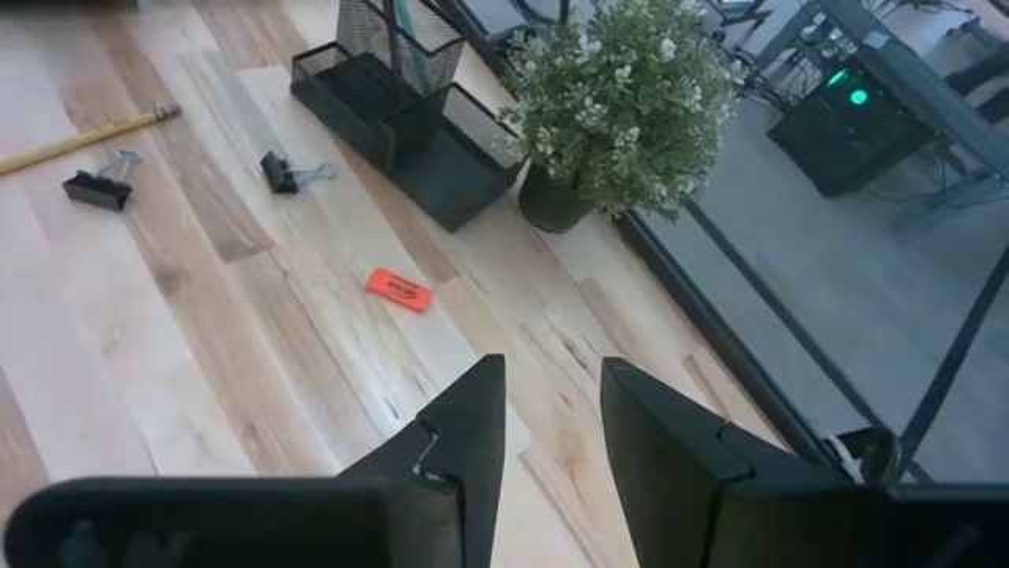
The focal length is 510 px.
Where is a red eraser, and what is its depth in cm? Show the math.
Position in the image: (387, 284)
Endpoints: (369, 277), (429, 302)
Size in the image = sqrt((429 - 369)**2 + (302 - 277)**2) = 65 px
Actual size ~ 5.1 cm
Distance = focal length * actual size / size in the image = 510 * 5.1 / 65 = 40.0 cm
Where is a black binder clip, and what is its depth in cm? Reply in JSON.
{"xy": [100, 188], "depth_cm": 35.5}
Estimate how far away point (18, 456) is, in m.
0.278
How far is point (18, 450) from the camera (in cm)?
28.0
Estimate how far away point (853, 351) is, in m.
2.014
